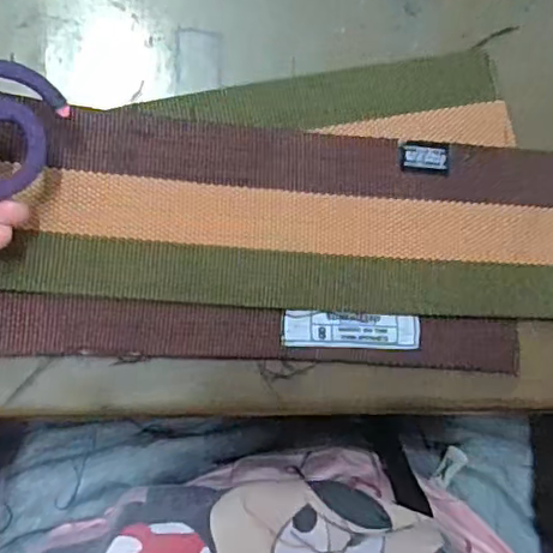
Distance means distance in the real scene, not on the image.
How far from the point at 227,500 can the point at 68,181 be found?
6.20 inches

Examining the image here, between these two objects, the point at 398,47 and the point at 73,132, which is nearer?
the point at 73,132

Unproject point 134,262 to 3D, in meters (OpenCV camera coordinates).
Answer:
(-0.060, -0.006, 0.285)

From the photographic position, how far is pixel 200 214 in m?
0.290

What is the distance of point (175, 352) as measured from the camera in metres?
0.290

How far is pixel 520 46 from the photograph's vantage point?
32.2 cm

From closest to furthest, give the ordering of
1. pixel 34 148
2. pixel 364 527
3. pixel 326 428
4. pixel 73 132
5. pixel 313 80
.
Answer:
pixel 34 148 < pixel 73 132 < pixel 313 80 < pixel 364 527 < pixel 326 428

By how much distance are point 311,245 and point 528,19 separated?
15.6cm

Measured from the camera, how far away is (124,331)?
28.5cm

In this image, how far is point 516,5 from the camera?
32.2 cm

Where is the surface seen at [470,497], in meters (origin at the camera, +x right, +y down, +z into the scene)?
(0.124, 0.141, 0.440)

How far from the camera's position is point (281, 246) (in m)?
0.293

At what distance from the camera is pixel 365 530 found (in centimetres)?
33.6

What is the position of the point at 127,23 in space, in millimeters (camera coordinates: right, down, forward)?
(-65, -111, 292)

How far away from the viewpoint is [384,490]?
409mm

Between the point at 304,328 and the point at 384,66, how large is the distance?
0.127 metres

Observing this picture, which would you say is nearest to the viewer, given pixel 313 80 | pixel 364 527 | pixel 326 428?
pixel 313 80

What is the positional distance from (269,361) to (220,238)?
0.058 meters

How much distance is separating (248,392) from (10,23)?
18.8 cm

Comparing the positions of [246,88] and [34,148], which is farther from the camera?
[246,88]

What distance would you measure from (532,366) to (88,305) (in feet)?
0.667

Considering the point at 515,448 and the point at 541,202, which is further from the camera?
the point at 515,448

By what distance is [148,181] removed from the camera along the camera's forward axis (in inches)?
11.26
